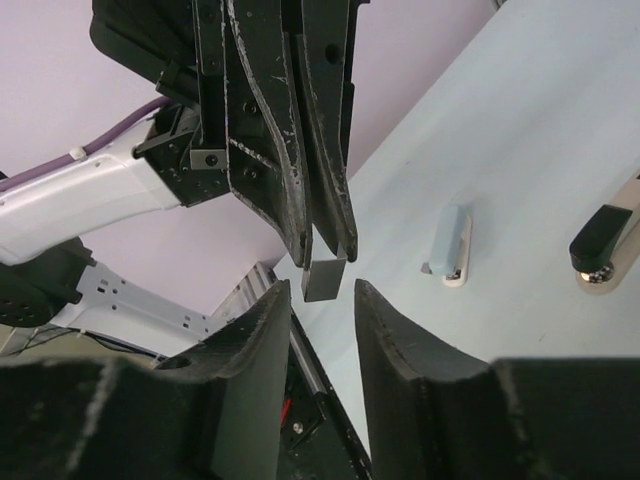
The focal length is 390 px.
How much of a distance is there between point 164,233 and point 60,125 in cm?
24.0

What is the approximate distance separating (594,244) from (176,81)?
37.0cm

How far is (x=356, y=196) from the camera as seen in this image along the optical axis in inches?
29.72

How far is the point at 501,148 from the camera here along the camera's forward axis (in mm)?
565

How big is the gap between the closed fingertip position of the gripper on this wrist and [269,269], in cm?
68.8

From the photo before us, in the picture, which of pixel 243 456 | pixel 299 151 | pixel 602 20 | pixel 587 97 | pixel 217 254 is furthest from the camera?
pixel 217 254

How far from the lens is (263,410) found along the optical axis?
7.9 centimetres

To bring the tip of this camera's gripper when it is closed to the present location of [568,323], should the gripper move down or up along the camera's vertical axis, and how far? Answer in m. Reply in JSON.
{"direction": "down", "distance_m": 0.063}

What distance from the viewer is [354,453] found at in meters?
0.472

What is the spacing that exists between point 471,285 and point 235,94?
0.386m

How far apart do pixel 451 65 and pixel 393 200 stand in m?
0.312

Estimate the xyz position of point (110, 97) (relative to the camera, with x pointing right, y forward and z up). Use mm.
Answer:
(-314, 568, 213)

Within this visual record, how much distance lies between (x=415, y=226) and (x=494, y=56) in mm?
352

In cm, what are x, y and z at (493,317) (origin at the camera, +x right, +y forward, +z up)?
(19.2, 44.2, -8.5)

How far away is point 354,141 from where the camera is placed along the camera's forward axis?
77.5cm

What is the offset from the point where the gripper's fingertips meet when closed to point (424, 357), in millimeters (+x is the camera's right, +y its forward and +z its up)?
(21, -74, -5)

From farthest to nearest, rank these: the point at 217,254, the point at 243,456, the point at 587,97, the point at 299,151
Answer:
the point at 217,254
the point at 587,97
the point at 299,151
the point at 243,456

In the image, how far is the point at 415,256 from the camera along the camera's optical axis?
0.571 metres

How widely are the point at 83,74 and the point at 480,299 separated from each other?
2.006 ft

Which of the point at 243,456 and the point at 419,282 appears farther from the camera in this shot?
the point at 419,282

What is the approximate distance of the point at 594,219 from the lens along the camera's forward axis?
0.366 m

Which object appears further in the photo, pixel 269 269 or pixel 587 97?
pixel 269 269

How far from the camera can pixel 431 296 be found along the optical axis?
51.5cm

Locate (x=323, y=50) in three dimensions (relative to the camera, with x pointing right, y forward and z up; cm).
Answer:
(0.0, 16.7, 8.2)

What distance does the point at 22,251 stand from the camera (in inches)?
13.42

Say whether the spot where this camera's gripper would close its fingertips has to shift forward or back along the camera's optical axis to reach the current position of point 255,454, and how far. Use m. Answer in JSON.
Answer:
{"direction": "back", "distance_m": 0.075}

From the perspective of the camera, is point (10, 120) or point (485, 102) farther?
point (485, 102)
